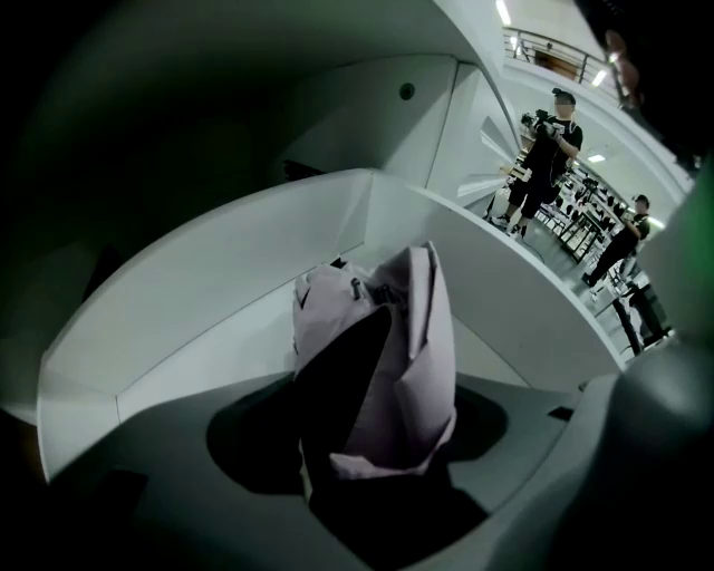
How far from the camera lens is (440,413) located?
0.194ft

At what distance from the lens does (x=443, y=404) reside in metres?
0.060

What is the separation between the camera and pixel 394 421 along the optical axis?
6.9cm

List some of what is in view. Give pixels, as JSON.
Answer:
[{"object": "drawer wall", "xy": [224, 291]}, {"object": "folded lilac umbrella", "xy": [402, 358]}]
